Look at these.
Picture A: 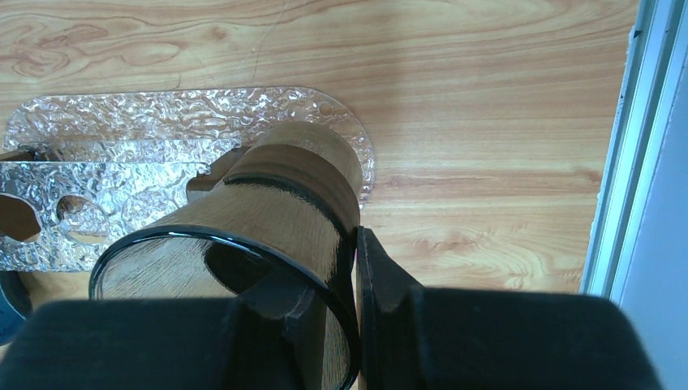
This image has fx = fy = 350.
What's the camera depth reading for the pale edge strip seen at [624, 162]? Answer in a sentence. From where the picture was taken, the pale edge strip seen at [624, 162] is about 9.9 inches away.
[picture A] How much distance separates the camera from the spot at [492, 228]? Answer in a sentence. The distance between the lens and the spot at [492, 228] is 10.5 inches.
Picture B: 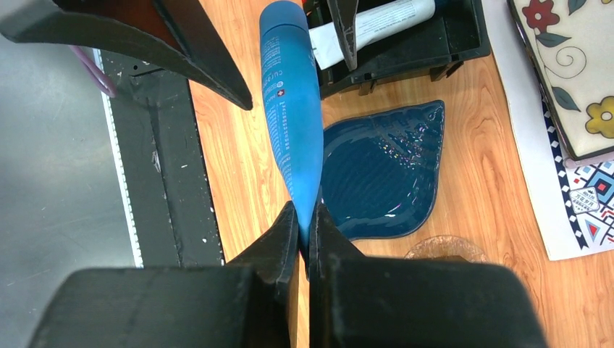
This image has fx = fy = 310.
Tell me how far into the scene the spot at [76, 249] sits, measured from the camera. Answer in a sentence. The spot at [76, 249] has a depth from the camera of 17.7 inches.
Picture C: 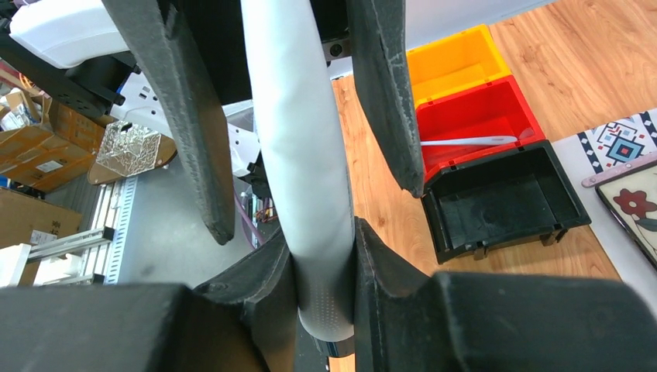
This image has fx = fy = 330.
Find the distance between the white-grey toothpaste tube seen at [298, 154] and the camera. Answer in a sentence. The depth of the white-grey toothpaste tube seen at [298, 154] is 3.4 inches.
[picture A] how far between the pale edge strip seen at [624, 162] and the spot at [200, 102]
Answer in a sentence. As the crow flies, the pale edge strip seen at [624, 162] to the spot at [200, 102] is 12.3 inches.
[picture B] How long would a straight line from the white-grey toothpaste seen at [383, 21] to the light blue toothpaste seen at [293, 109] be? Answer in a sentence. A straight line from the white-grey toothpaste seen at [383, 21] to the light blue toothpaste seen at [293, 109] would be 10.8 inches long.
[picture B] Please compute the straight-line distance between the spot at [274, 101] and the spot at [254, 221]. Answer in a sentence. A straight line from the spot at [274, 101] to the spot at [254, 221] would be 11.8 inches long.
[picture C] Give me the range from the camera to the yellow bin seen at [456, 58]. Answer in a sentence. The range from the camera to the yellow bin seen at [456, 58] is 23.6 inches.
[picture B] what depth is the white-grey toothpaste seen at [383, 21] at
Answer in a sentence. The white-grey toothpaste seen at [383, 21] lies at roughly 13.9 inches from the camera.
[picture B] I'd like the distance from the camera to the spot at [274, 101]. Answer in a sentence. From the lens, the spot at [274, 101] is about 5.6 inches away.
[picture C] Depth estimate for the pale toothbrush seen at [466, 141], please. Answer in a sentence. The pale toothbrush seen at [466, 141] appears at a camera distance of 20.9 inches.
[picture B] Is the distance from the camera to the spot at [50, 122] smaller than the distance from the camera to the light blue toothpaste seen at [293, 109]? No.
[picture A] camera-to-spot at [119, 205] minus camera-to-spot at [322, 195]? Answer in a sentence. The spot at [119, 205] is more remote from the camera than the spot at [322, 195] by 3.3 inches.
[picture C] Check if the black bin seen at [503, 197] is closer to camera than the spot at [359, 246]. No.
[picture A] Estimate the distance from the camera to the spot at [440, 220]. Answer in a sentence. By my estimate, the spot at [440, 220] is 10.6 inches from the camera.
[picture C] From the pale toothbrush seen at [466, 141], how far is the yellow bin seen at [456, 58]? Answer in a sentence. The actual distance between the pale toothbrush seen at [466, 141] and the yellow bin seen at [456, 58] is close to 6.8 inches.
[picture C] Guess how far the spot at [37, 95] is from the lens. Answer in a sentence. The spot at [37, 95] sits 85.6 inches from the camera.
